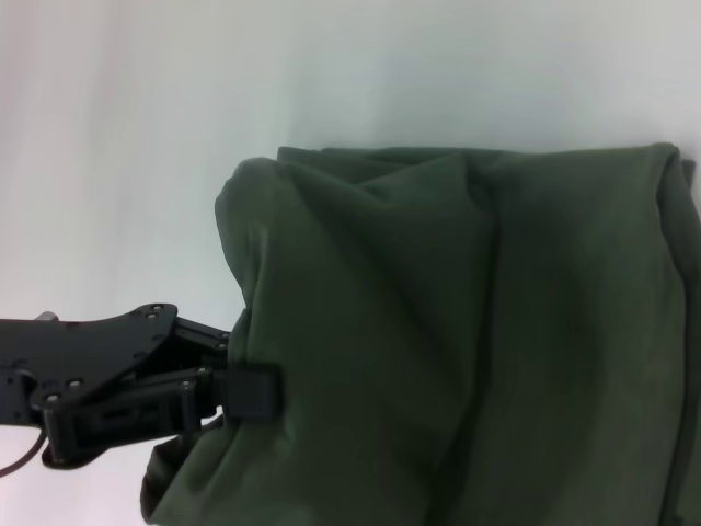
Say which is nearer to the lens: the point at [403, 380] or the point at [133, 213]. point at [403, 380]
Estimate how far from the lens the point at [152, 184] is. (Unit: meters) 0.520
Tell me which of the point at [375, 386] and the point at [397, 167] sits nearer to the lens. point at [375, 386]
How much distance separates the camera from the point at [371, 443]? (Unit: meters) 0.243
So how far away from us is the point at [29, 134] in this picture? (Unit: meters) 0.671
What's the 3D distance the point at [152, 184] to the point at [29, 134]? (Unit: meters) 0.237
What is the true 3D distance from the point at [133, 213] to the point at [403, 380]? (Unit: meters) 0.352
